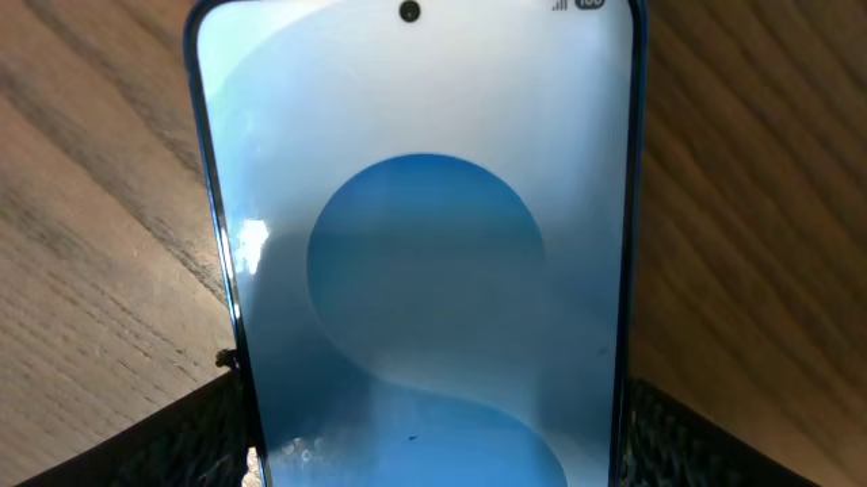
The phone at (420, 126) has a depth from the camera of 7.5 cm.
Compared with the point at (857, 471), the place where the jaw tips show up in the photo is higher.
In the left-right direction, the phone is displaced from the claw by 0.2 cm to the left.
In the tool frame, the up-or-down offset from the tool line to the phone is 5.7 cm up.
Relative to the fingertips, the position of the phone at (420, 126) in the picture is higher.
